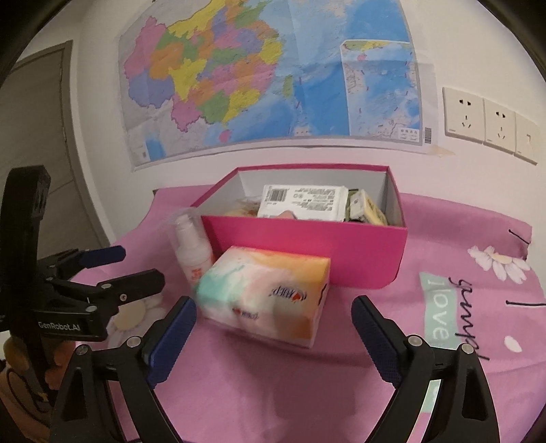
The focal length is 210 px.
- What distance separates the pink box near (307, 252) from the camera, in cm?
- Estimated at 23 centimetres.
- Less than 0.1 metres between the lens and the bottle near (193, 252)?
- no
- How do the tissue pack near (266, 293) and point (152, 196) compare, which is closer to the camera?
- The nearer one is the tissue pack near (266, 293).
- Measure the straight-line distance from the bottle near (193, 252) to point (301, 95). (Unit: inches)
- ~13 inches
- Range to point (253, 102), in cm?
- Maybe 36 centimetres.
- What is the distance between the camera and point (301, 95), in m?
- The camera is 0.31 metres from point (301, 95).
